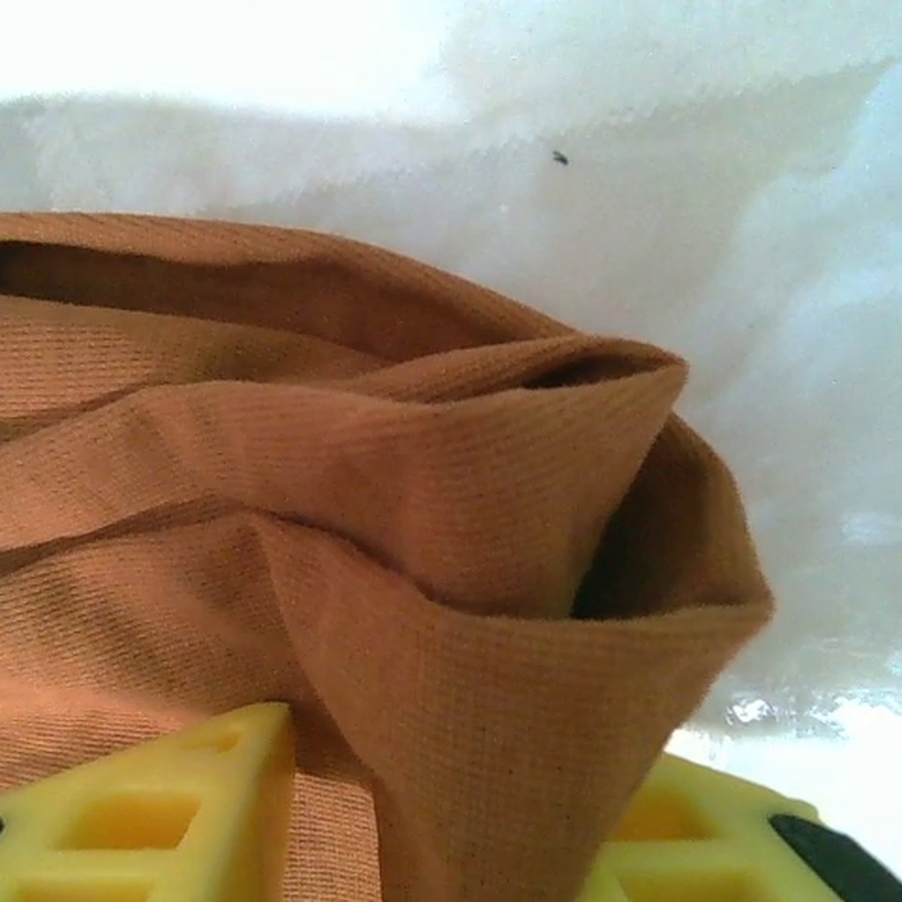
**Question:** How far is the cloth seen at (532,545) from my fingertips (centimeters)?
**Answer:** 4.3

